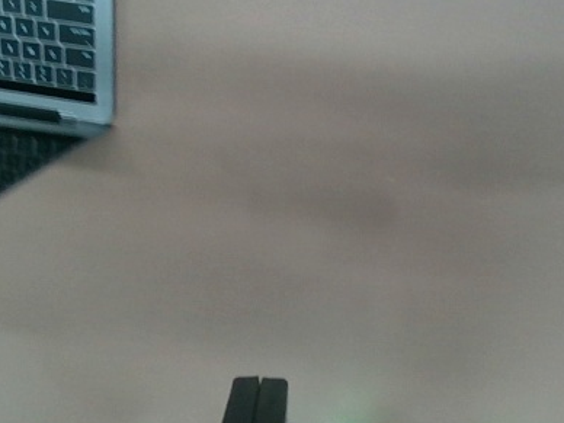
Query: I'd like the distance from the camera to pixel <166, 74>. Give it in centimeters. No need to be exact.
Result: Approximately 48cm
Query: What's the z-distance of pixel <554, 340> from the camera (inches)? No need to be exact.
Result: Approximately 22in
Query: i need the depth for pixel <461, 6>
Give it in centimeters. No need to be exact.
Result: Approximately 43cm
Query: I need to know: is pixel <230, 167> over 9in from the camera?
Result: Yes
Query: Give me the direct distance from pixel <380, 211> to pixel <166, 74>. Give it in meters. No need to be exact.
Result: Approximately 0.22m
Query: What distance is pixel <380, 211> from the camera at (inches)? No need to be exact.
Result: Approximately 20in
